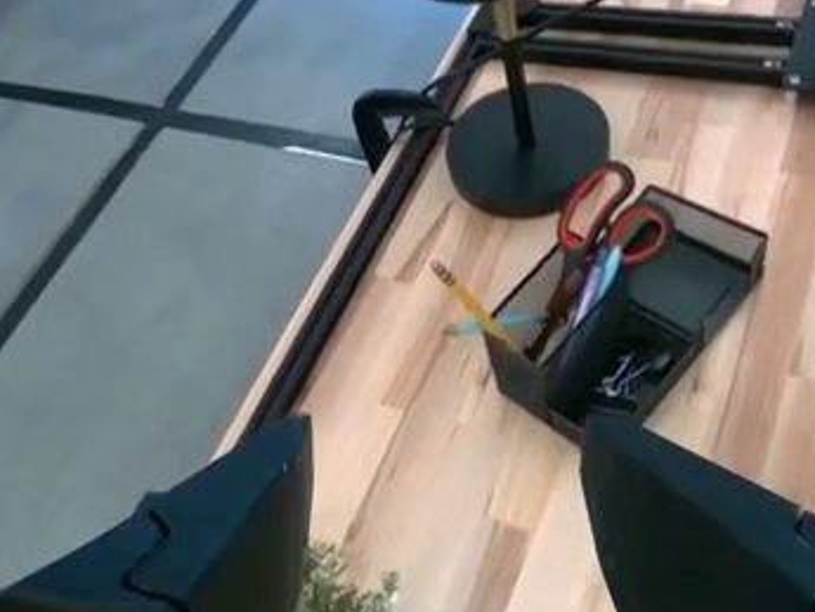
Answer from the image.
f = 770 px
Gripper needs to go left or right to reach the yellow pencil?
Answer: Right
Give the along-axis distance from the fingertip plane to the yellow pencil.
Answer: Approximately 38.1 cm
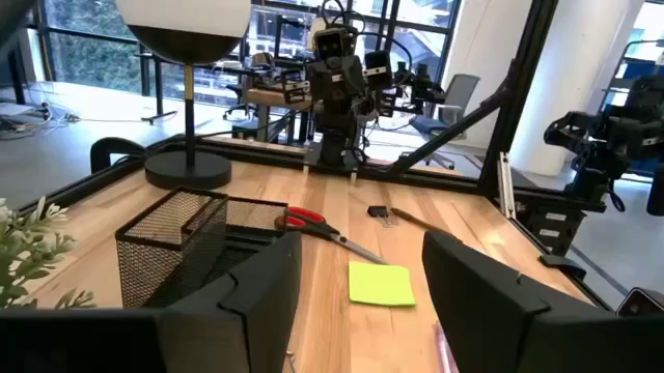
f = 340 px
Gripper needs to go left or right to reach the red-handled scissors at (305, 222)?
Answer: Left
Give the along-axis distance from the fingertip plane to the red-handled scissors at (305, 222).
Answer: Approximately 38.0 cm
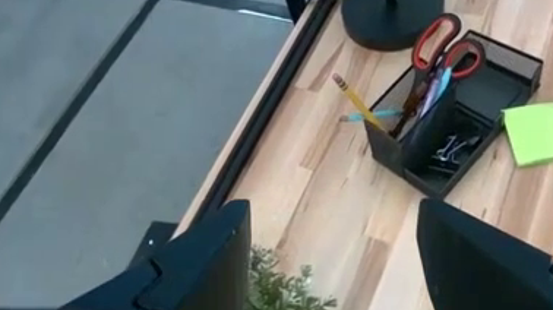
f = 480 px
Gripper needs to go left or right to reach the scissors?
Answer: Right
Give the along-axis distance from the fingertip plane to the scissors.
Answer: Approximately 40.1 cm
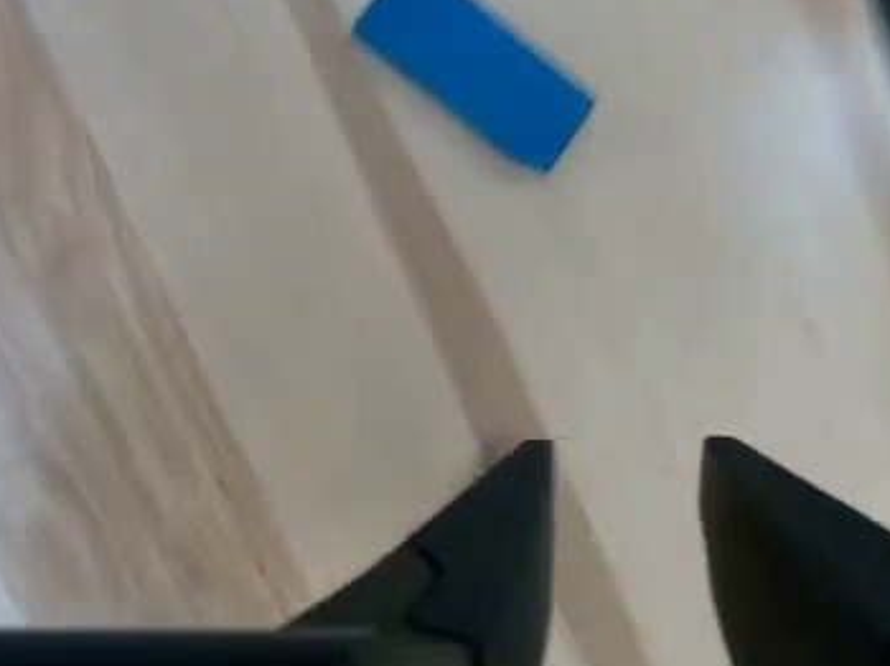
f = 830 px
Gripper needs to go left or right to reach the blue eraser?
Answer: Left
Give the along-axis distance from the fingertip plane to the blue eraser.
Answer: Approximately 9.0 cm
